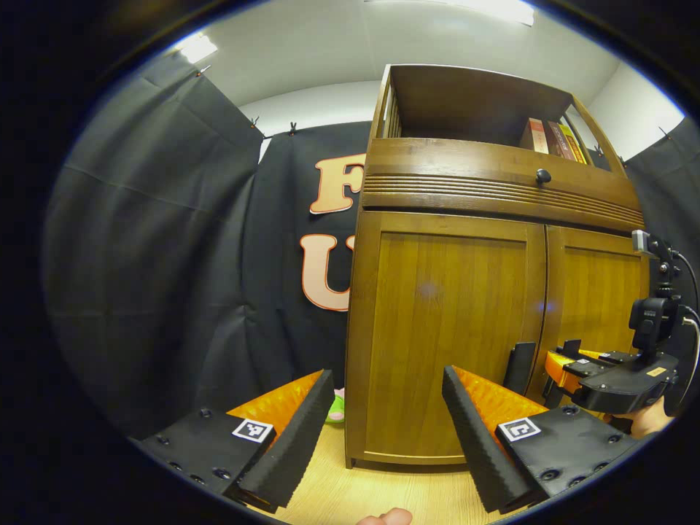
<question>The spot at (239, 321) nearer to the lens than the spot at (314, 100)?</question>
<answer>Yes.</answer>
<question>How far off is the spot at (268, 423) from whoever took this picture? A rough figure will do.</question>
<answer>77 mm.</answer>
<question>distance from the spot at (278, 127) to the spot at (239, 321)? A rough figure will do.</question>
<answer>1196 mm.</answer>
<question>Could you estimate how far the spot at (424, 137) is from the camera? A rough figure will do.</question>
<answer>748 mm.</answer>
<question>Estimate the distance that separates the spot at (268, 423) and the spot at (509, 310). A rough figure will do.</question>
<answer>323 mm.</answer>
